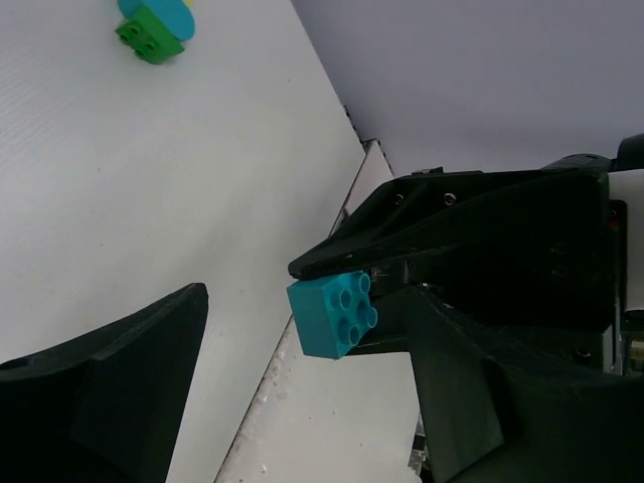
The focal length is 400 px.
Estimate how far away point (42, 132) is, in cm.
29.1
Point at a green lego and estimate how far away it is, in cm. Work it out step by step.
Location: (142, 30)
Edges: (135, 52), (164, 26)
Apparent span = √((164 - 135)² + (52 - 26)²) = 39 px
Physical span ≈ 3.5 cm
Distance from the camera = focal length · physical span / apparent span = 400 · 3.5 / 39 = 35.9 cm
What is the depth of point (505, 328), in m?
0.166
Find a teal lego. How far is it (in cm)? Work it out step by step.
Location: (334, 314)
Edges: (326, 276), (342, 355)
Apparent span = √((342 - 326)² + (355 - 276)²) = 81 px
Physical span ≈ 3.3 cm
Distance from the camera = focal length · physical span / apparent span = 400 · 3.3 / 81 = 16.3 cm
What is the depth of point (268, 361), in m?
0.484
